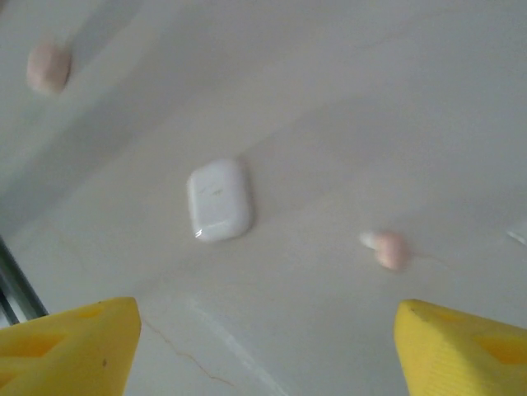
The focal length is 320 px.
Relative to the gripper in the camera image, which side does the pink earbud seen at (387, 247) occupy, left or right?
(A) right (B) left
(A) right
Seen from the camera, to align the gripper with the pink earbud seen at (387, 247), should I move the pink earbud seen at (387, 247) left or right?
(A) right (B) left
(B) left
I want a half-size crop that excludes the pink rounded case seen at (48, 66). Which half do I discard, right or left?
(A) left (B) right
(A) left
